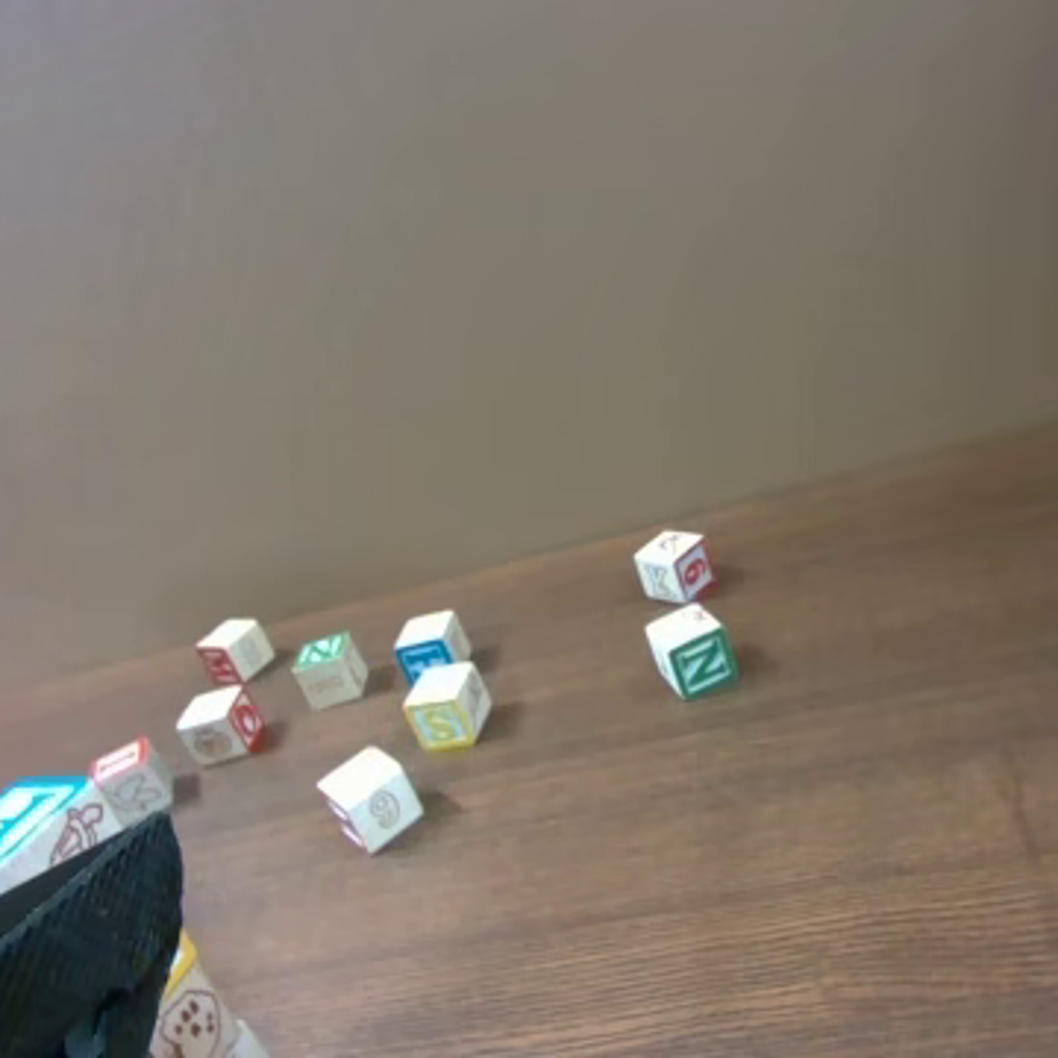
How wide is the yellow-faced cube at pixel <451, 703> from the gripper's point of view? roughly 40 mm
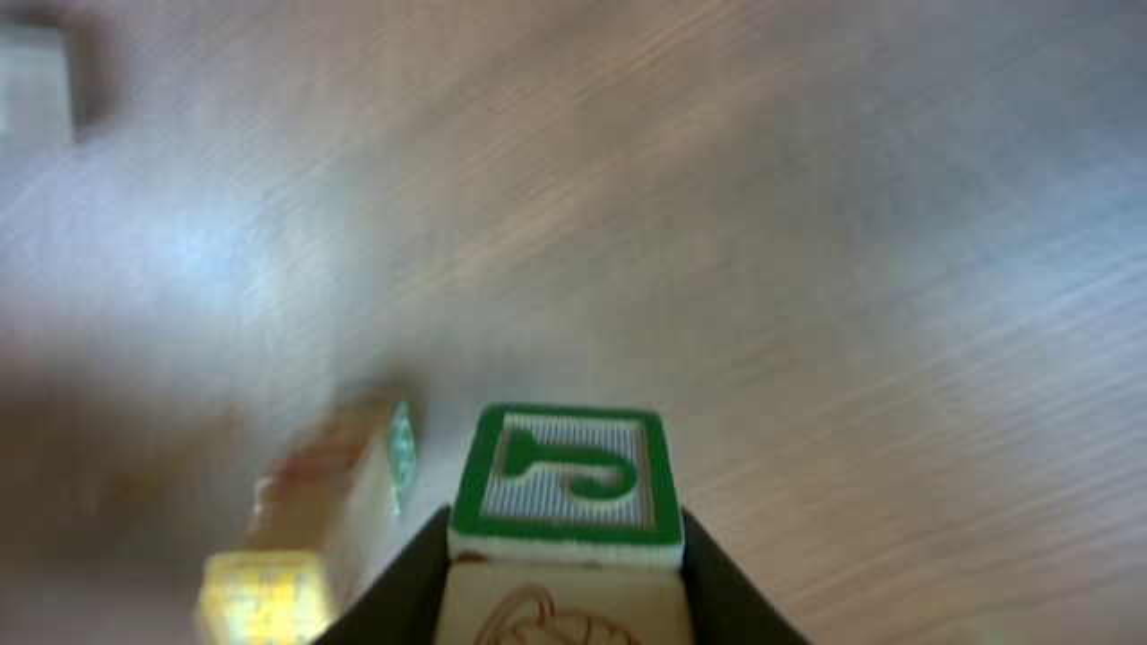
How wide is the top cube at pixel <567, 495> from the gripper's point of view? roughly 29 mm
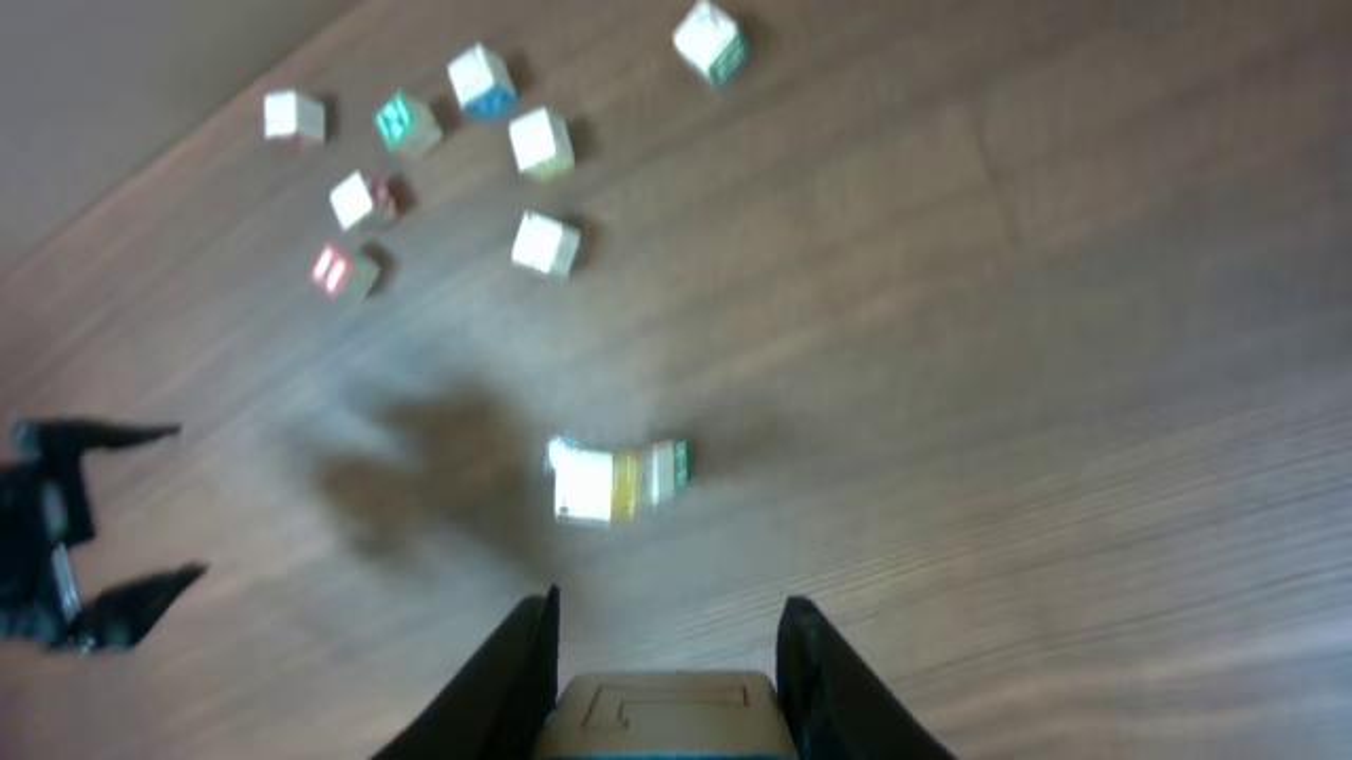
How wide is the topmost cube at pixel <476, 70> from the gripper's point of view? roughly 39 mm
